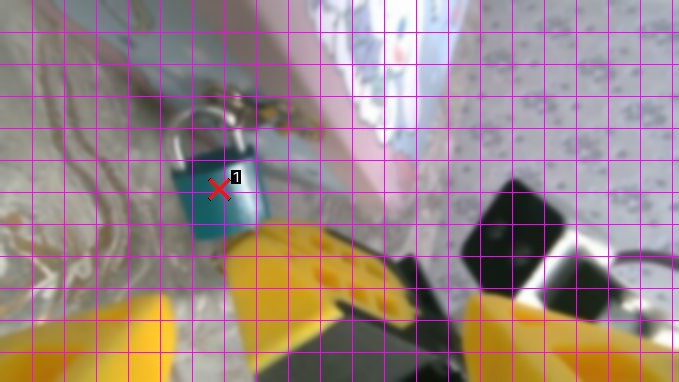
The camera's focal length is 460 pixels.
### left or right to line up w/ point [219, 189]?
left

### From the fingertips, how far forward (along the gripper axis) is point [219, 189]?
approximately 4.4 centimeters

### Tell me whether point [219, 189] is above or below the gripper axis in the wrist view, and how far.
0.5 centimeters up

